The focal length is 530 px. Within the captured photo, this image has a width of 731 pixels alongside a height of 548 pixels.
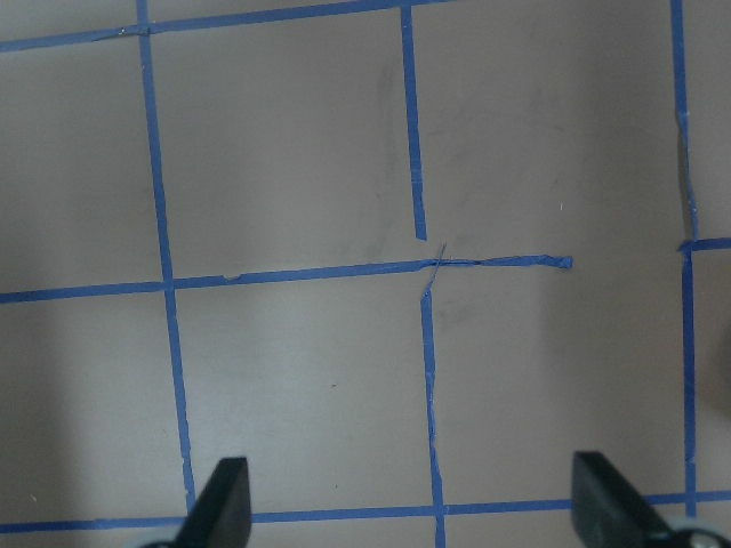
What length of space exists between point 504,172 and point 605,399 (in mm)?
235

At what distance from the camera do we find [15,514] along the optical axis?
0.55 metres

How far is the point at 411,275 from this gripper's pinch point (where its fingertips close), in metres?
0.35

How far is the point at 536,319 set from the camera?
1.641 ft

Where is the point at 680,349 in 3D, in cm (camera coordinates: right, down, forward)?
(29.2, 7.1, 49.5)

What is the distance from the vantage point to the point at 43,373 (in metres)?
0.53

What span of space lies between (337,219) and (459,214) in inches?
4.50

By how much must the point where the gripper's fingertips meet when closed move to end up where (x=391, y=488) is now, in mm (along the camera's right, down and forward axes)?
(11, 153, 363)

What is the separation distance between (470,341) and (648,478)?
8.54 inches

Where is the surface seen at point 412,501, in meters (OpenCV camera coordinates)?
(0.044, 0.225, 0.523)

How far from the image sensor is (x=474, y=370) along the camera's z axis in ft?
1.67

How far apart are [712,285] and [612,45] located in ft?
0.78

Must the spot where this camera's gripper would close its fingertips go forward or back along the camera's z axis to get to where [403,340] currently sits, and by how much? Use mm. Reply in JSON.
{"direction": "forward", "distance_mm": 349}

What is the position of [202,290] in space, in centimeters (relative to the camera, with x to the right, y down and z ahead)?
(-16.0, 1.6, 51.4)

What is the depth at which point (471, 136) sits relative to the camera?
48.7cm

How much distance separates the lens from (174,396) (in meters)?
0.53

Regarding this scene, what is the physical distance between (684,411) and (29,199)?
0.66 m

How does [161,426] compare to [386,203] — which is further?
[161,426]

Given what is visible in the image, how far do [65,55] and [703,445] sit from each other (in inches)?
27.85

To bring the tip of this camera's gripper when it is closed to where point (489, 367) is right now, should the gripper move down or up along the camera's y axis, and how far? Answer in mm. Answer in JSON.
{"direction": "down", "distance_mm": 31}

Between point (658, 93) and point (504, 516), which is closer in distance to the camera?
point (658, 93)

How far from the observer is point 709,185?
1.572ft

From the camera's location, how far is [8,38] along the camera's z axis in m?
0.50

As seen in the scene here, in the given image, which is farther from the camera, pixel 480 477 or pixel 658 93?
pixel 480 477

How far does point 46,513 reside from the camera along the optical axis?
547mm
